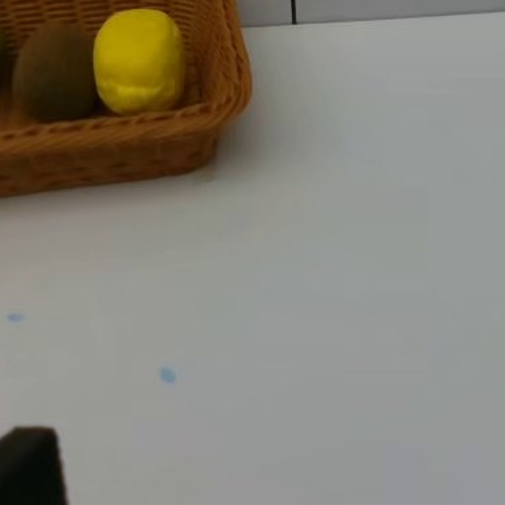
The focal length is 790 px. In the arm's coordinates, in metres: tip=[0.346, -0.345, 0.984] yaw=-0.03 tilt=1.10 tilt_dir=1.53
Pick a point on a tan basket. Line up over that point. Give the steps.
Tan basket: pixel (81, 146)
Where the gripper would land: below the picture
Offset right in the picture ≈ -0.155 m
Offset up in the picture ≈ 0.308 m
Picture right, in the arm's axes = (cos(yaw), sin(yaw)) = (cos(-0.03), sin(-0.03)) = (1.000, -0.030)
Picture up, in the arm's axes = (-sin(yaw), cos(yaw)) = (0.030, 1.000)
Move = offset right * picture right + offset up * picture up = -0.155 * (1.000, -0.030) + 0.308 * (0.030, 1.000) = (-0.146, 0.313) m
New position = tip + move = (0.346, -0.345) + (-0.146, 0.313) = (0.200, -0.032) m
Distance to move = sqrt((-0.146)^2 + 0.313^2) = 0.345 m
Lined up already (within 0.02 m)? 0.345 >= 0.02, so no
